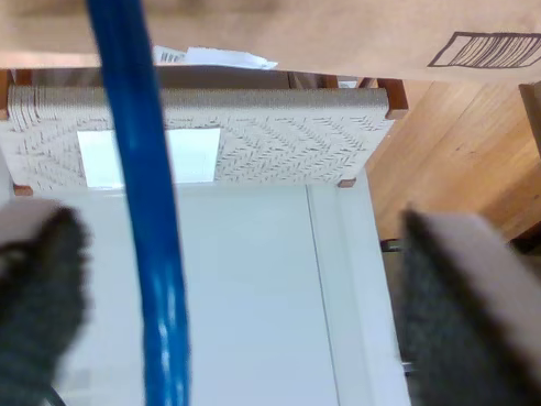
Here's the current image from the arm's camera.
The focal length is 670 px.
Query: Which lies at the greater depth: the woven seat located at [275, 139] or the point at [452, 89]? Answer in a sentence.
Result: The point at [452, 89] lies farther out.
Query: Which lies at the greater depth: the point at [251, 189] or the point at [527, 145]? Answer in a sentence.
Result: The point at [527, 145] lies farther out.
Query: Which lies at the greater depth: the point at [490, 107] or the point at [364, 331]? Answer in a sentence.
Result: The point at [490, 107] lies farther out.
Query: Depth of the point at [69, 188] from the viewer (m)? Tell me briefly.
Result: 1.80 m, roughly.
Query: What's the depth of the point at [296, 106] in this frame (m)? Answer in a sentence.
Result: The point at [296, 106] sits about 1.58 m away.
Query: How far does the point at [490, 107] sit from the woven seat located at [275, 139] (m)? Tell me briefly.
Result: Close to 1.29 m.
